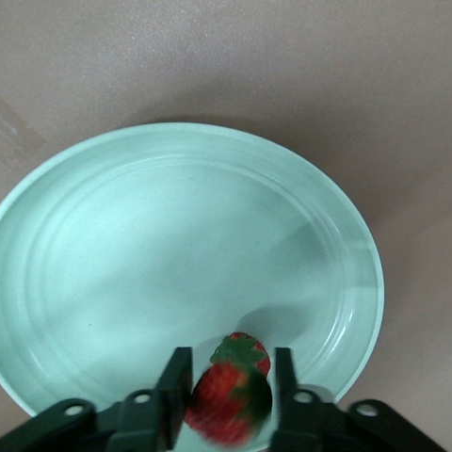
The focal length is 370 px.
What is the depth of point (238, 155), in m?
0.166
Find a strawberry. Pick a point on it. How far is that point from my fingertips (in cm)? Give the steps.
Where the fingertips would meet: pixel (232, 368), depth ≈ 16.4 cm
Strawberry: pixel (230, 399), depth ≈ 13.9 cm
Ahead = object depth − fingertip depth = 13.9 − 16.4 = -2.5 cm
Right of the fingertips ≈ 0.1 cm
Down from the fingertips ≈ 0.3 cm
Distance = √(ahead² + right² + down²) = √((-2.5)² + 0.1² + 0.3²) = 2.5 cm
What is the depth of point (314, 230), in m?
0.186
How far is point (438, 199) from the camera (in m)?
0.199
